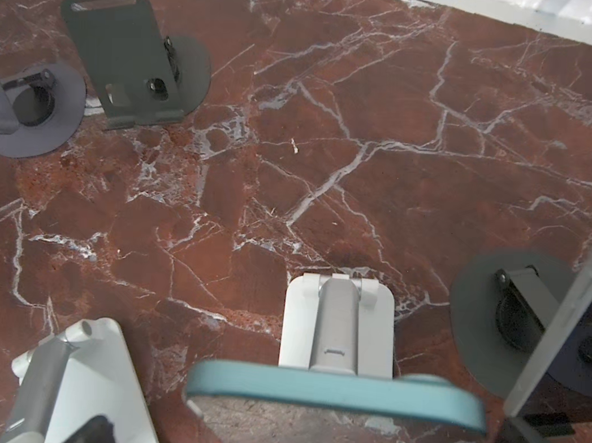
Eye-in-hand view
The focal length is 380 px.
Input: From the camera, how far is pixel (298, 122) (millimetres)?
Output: About 286 millimetres.
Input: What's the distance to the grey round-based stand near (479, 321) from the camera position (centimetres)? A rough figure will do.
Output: About 23 centimetres.
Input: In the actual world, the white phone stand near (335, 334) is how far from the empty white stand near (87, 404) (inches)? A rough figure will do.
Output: About 6 inches.
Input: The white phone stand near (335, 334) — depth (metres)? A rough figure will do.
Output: About 0.18 metres.
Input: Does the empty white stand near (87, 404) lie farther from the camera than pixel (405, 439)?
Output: Yes.
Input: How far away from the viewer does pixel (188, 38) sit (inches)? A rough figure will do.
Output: About 13 inches.
